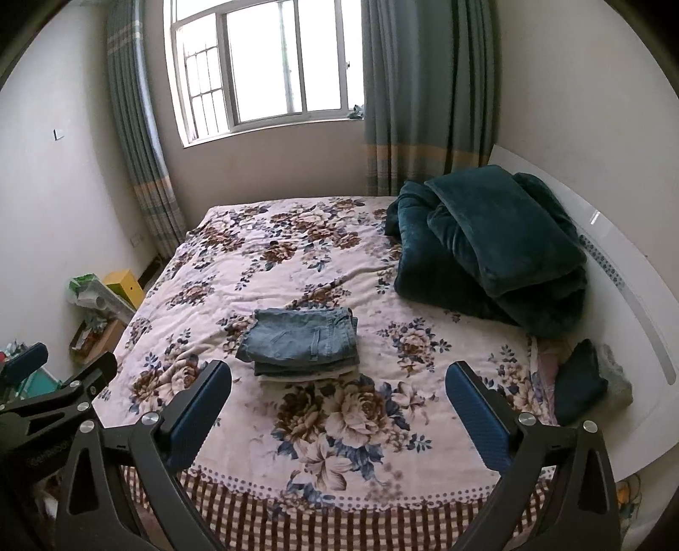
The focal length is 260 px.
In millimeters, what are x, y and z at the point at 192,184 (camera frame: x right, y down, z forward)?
(-1164, -849, 1763)

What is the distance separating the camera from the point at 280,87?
140.7cm

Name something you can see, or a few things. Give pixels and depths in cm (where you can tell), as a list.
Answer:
- white headboard [628, 271]
- folded jeans [301, 339]: 69.9 cm

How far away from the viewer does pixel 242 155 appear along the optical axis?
1.629 metres

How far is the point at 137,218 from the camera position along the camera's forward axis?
1.740 m

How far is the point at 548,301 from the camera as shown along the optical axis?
645mm

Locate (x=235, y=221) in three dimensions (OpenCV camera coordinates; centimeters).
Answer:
(-61.1, -40.7, 146.6)

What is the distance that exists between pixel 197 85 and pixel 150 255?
1.556m

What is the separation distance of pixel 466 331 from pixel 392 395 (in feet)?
1.170

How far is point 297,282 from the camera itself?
1.032m

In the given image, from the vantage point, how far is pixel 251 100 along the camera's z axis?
147.5 centimetres

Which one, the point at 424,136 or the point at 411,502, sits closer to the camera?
the point at 411,502

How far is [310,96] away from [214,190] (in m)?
1.030

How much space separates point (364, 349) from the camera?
2.598ft

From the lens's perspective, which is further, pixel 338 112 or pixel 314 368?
pixel 338 112

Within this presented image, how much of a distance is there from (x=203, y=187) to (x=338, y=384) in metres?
1.870

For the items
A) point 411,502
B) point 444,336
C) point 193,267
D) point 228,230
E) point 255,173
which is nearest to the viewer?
point 411,502

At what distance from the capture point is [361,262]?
109.6 centimetres
